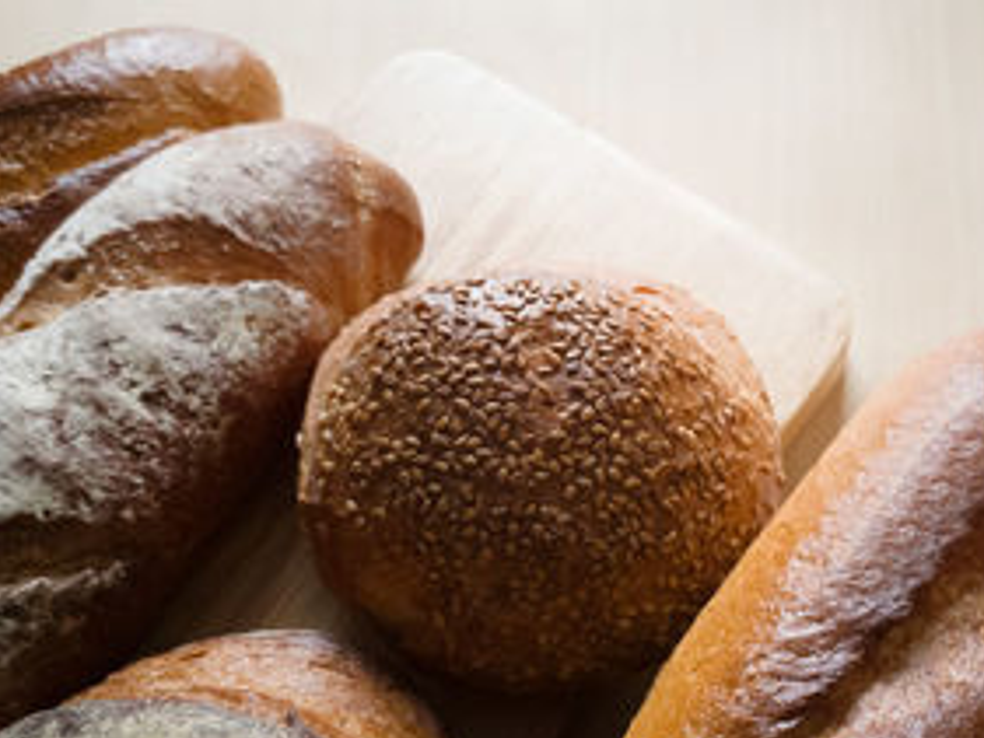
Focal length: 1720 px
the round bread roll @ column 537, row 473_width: 10.4 centimeters
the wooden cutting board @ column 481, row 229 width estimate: 14.1 centimeters
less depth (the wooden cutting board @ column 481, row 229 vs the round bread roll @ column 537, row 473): the round bread roll
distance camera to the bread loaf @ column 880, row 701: 33.9 centimeters
